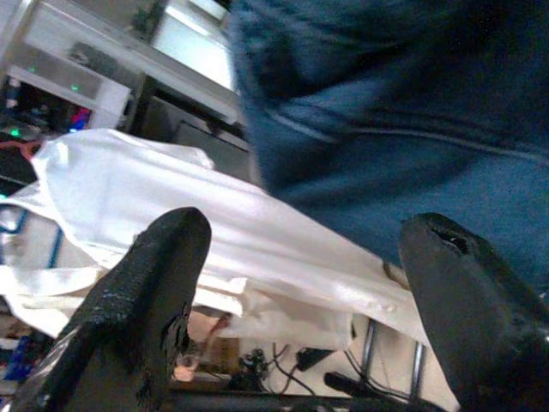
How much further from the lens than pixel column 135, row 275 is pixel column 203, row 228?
Something like 0.036 m.
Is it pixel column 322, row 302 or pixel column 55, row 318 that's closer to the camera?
I'd say pixel column 55, row 318.
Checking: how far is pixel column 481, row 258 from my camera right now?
Its depth is about 0.071 m.
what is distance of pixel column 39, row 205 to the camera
It's roughly 0.497 m from the lens.
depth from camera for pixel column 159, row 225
0.088 m, roughly.
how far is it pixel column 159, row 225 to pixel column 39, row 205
0.516 m
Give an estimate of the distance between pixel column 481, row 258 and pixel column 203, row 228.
0.070 m
